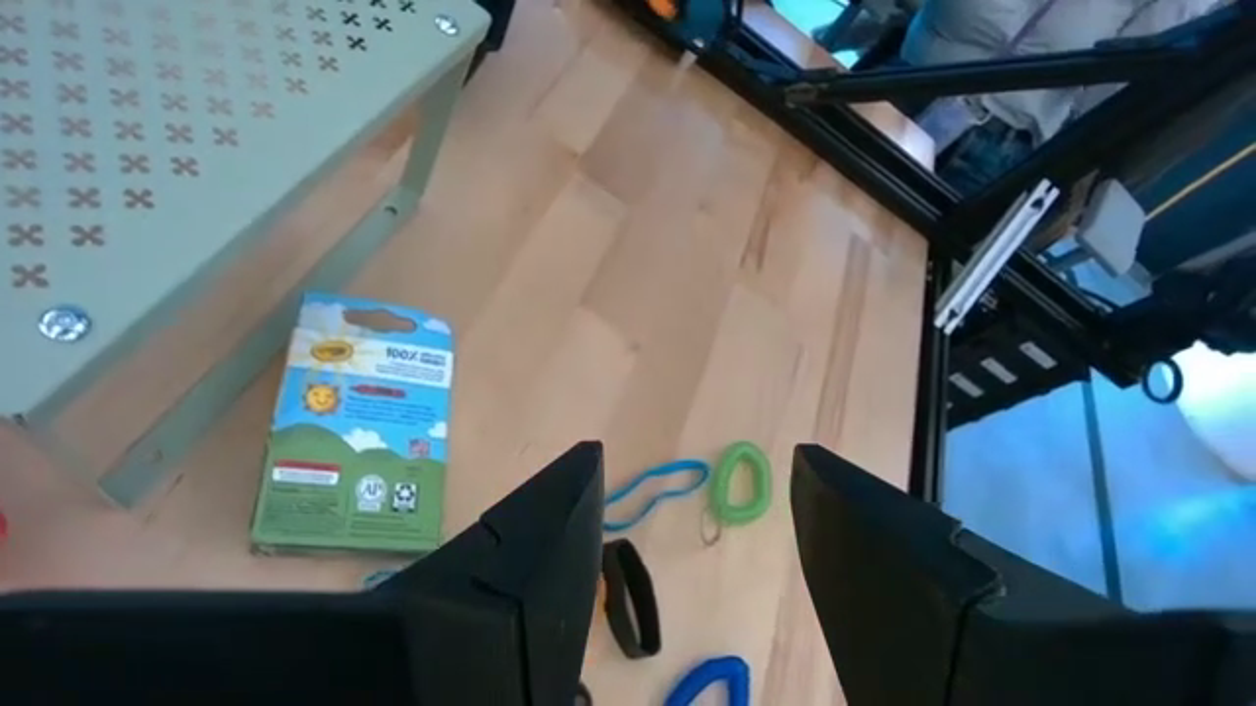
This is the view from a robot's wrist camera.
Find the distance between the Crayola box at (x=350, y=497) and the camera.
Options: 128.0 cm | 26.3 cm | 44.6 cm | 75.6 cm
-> 26.3 cm
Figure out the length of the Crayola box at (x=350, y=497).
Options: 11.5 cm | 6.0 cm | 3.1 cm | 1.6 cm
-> 11.5 cm
